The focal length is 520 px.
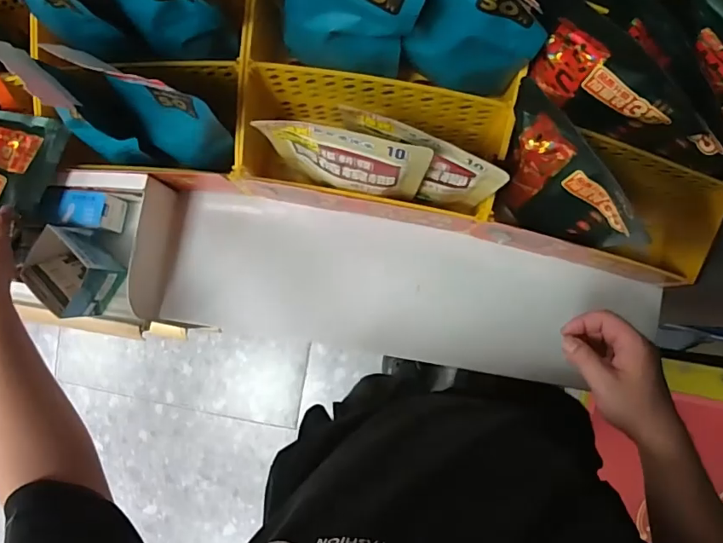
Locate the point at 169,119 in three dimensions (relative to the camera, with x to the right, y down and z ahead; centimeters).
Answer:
(-17.4, -14.6, 44.8)

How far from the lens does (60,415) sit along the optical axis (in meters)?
0.357

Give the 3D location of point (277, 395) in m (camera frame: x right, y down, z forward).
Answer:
(-0.230, 0.335, 1.386)

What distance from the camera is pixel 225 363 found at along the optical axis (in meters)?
1.401

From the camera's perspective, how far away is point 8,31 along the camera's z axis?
0.498m

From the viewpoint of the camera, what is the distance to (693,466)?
34.7cm

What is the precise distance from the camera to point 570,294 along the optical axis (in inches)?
22.86

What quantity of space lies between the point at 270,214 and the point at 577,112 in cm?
35.4

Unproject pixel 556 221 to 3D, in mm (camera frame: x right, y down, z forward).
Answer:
(195, -55, 500)

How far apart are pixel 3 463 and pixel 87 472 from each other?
0.070 meters

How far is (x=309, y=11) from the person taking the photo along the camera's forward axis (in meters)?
0.393

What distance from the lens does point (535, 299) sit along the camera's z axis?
22.83 inches

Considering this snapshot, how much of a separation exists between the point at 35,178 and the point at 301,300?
337mm

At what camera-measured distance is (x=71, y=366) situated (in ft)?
4.663

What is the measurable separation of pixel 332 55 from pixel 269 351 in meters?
1.033

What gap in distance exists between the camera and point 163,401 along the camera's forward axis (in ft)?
4.533
